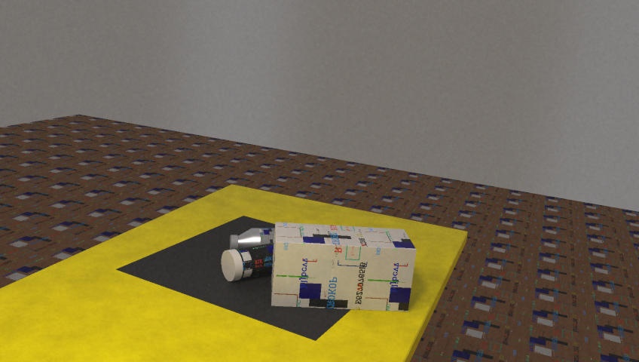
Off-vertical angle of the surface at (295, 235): 90°
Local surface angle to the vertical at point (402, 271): 0°
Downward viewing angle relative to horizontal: 15°
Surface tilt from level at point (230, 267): 90°
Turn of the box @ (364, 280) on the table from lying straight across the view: 5°
